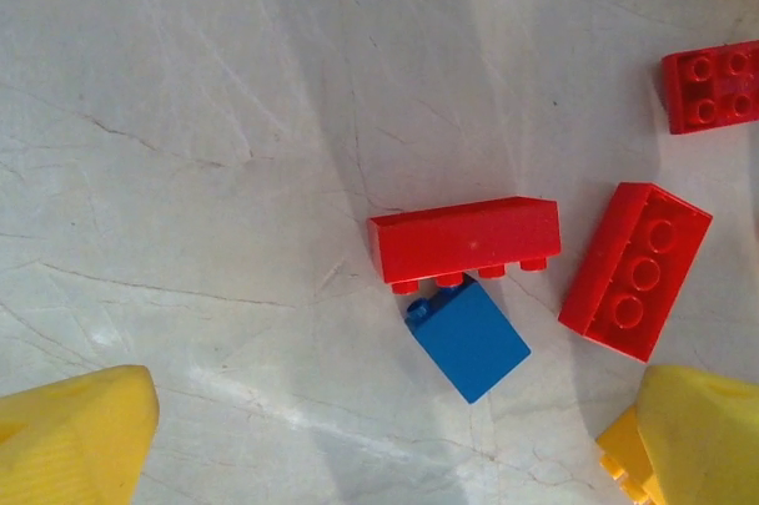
Would a move to the left bring the gripper in line with the long red brick seen at (x=465, y=240)?
No
How far does the blue brick seen at (x=468, y=339) lie from the point of view of this shot (cm)?
18.5 centimetres
Along the tool's pointing axis, how far past the tip is the long red brick seen at (x=465, y=240) (cm)?
7.5 centimetres
Check whether the blue brick seen at (x=468, y=339) lies right of the TCP.
Yes
